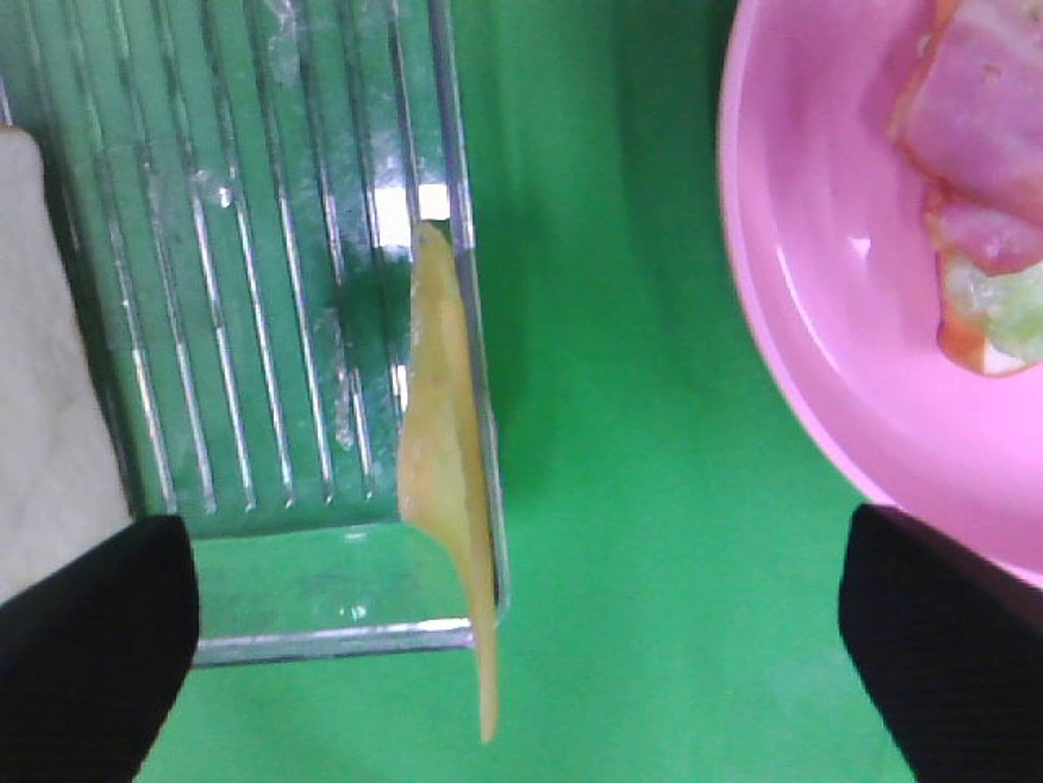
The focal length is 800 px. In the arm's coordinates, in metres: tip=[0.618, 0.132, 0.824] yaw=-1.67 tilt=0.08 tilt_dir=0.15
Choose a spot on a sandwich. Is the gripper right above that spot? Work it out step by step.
Sandwich: pixel (976, 214)
Going straight down, the gripper lands at: (519, 375)
Gap right in the picture: about 0.095 m
Gap up in the picture: about 0.048 m
Picture right, in the arm's axes = (cos(yaw), sin(yaw)) = (cos(-1.67), sin(-1.67)) = (-0.099, -0.995)
Picture up, in the arm's axes = (-sin(yaw), cos(yaw)) = (0.995, -0.099)
Move = gap right * picture right + gap up * picture up = 0.095 * (-0.099, -0.995) + 0.048 * (0.995, -0.099) = (0.038, -0.099) m
Goal = tip + move = (0.618, 0.132) + (0.038, -0.099) = (0.656, 0.033) m
Distance to move = sqrt(0.038^2 + (-0.099)^2) = 0.106 m
Lined up (within 0.02 m)? 0.106 >= 0.02, so no
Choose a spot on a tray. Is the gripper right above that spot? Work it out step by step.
Tray: pixel (246, 325)
Going straight down, the gripper lands at: (519, 375)
Gap right in the picture: about -0.071 m
Gap up in the picture: about 0.011 m
Picture right, in the arm's axes = (cos(yaw), sin(yaw)) = (cos(-1.67), sin(-1.67)) = (-0.099, -0.995)
Picture up, in the arm's axes = (-sin(yaw), cos(yaw)) = (0.995, -0.099)
Move = gap right * picture right + gap up * picture up = -0.071 * (-0.099, -0.995) + 0.011 * (0.995, -0.099) = (0.018, 0.070) m
Goal = tip + move = (0.618, 0.132) + (0.018, 0.070) = (0.636, 0.202) m
Distance to move = sqrt(0.018^2 + 0.070^2) = 0.072 m
Lined up (within 0.02 m)? 0.072 >= 0.02, so no
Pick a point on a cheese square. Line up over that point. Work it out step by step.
Cheese square: pixel (445, 439)
Going straight down, the gripper lands at: (519, 375)
Gap right in the picture: about -0.017 m
Gap up in the picture: about -0.009 m
Picture right, in the arm's axes = (cos(yaw), sin(yaw)) = (cos(-1.67), sin(-1.67)) = (-0.099, -0.995)
Picture up, in the arm's axes = (-sin(yaw), cos(yaw)) = (0.995, -0.099)
Move = gap right * picture right + gap up * picture up = -0.017 * (-0.099, -0.995) + (-0.009) * (0.995, -0.099) = (-0.007, 0.018) m
Goal = tip + move = (0.618, 0.132) + (-0.007, 0.018) = (0.611, 0.150) m
Distance to move = sqrt((-0.007)^2 + 0.018^2) = 0.019 m
Lined up before moving (within 0.02 m)? 0.019 < 0.02, so yes
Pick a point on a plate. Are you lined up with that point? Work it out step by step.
Plate: pixel (817, 294)
Going straight down, the gripper lands at: (519, 375)
Gap right in the picture: about 0.072 m
Gap up in the picture: about 0.025 m
Picture right, in the arm's axes = (cos(yaw), sin(yaw)) = (cos(-1.67), sin(-1.67)) = (-0.099, -0.995)
Picture up, in the arm's axes = (-sin(yaw), cos(yaw)) = (0.995, -0.099)
Move = gap right * picture right + gap up * picture up = 0.072 * (-0.099, -0.995) + 0.025 * (0.995, -0.099) = (0.018, -0.074) m
Goal = tip + move = (0.618, 0.132) + (0.018, -0.074) = (0.636, 0.058) m
Distance to move = sqrt(0.018^2 + (-0.074)^2) = 0.076 m
Lined up (within 0.02 m)? 0.076 >= 0.02, so no
